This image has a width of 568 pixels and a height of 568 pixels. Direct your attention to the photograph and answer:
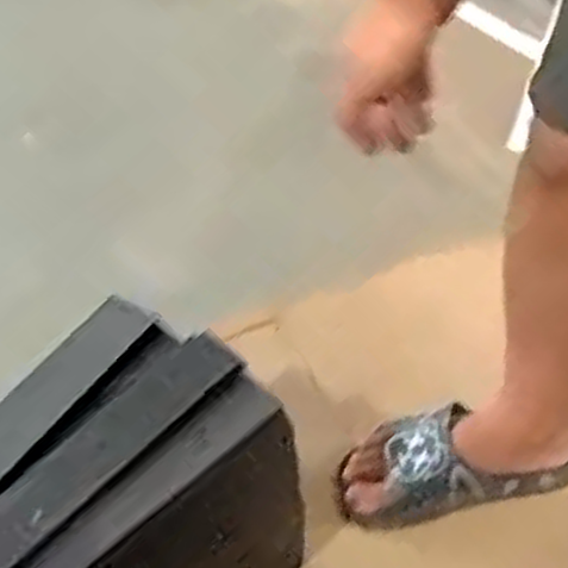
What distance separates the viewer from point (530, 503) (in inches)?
43.03

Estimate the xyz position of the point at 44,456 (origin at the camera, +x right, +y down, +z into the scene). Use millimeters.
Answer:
(-183, 134, 730)

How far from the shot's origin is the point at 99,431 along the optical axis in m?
0.744

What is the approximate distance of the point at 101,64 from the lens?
2.102 metres

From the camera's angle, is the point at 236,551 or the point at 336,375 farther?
the point at 336,375

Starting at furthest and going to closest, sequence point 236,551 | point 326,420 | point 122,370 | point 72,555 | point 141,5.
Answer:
point 141,5
point 326,420
point 236,551
point 122,370
point 72,555

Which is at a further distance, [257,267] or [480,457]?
[257,267]

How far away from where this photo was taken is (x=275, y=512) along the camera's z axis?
88.6 centimetres

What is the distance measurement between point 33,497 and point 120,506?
64 millimetres

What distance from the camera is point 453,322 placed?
125.5cm

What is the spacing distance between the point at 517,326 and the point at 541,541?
1.111 ft

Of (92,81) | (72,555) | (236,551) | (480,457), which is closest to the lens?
(72,555)

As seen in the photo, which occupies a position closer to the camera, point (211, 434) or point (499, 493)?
point (211, 434)

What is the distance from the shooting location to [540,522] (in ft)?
3.529

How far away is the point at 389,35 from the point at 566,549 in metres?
0.666

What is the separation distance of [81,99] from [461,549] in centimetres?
128.5

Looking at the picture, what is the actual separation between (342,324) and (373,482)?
0.955 feet

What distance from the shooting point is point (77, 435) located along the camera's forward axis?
0.743 metres

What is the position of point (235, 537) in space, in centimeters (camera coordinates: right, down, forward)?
(-4.4, 23.0, 84.2)

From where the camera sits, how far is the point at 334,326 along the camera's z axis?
126.7 cm

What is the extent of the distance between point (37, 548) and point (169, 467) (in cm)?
11.4

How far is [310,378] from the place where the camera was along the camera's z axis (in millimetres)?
1228

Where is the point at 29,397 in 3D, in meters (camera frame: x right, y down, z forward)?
(-0.202, 0.091, 0.761)
